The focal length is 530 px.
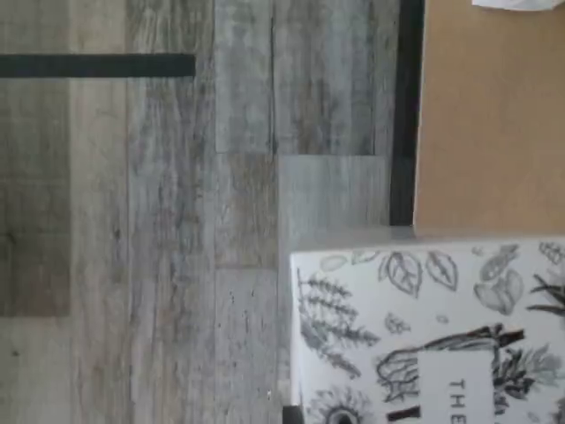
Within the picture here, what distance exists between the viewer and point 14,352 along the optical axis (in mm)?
448

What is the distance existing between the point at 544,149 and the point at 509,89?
5.0 centimetres

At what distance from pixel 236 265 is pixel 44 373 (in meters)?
0.184

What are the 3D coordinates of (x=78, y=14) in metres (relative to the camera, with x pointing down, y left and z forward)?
(-0.167, 0.171, 0.432)

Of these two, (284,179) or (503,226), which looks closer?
(503,226)

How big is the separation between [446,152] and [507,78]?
0.066m

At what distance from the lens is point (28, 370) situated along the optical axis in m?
0.449

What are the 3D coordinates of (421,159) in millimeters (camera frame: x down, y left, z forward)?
(-44, -94, 380)

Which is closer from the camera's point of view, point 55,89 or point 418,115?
point 418,115

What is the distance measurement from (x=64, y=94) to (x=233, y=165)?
5.82 inches

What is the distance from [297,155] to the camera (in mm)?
448

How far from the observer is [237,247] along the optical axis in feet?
1.480

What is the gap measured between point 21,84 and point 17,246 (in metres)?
0.132

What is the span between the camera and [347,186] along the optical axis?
0.453 meters

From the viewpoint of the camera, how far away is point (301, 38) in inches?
17.36

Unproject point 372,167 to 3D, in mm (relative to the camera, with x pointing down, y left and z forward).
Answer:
(-46, -70, 453)

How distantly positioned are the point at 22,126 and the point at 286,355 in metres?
0.290

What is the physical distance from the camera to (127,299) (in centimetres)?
45.0

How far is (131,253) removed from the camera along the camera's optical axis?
44.8cm

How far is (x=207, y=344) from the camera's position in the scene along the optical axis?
456mm

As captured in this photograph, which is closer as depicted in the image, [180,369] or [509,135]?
[509,135]
